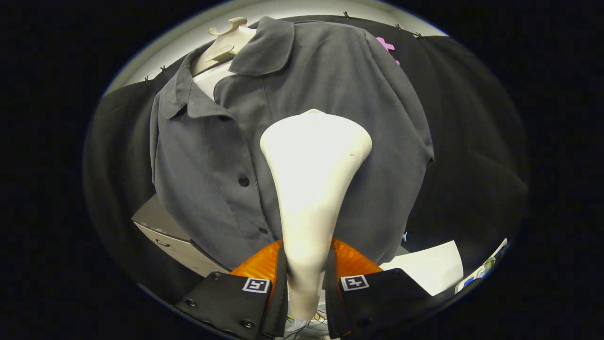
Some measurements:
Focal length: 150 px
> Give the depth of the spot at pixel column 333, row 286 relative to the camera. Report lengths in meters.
Around 0.061 meters.
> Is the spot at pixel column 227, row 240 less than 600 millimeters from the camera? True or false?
True.
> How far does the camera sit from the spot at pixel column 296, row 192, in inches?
About 4.4 inches.
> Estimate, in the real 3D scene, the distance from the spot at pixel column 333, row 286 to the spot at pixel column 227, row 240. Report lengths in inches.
The distance is about 10.2 inches.
